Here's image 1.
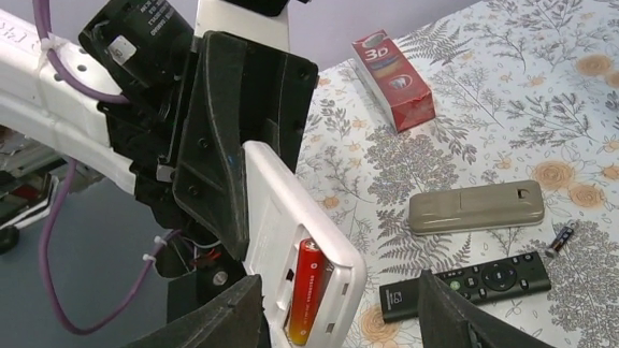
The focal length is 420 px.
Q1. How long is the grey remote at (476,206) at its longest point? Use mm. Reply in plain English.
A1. Approximately 130 millimeters.

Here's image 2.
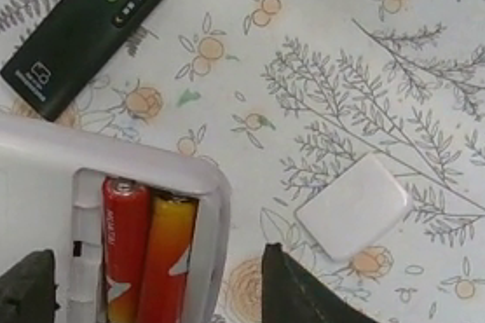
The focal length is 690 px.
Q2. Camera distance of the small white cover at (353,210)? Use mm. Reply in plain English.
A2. I'd estimate 339 millimeters.

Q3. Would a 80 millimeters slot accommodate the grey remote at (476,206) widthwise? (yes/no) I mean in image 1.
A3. yes

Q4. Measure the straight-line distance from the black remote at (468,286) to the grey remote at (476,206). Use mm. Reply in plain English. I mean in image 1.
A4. It's about 86 millimeters.

